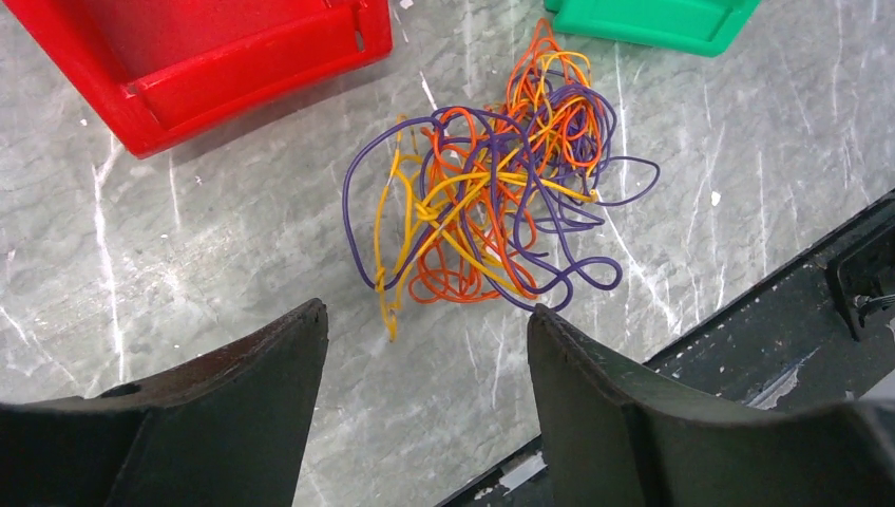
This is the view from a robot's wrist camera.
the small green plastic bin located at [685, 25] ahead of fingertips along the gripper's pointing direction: 19.2 centimetres
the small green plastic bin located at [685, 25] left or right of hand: right
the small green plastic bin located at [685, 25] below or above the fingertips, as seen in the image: above
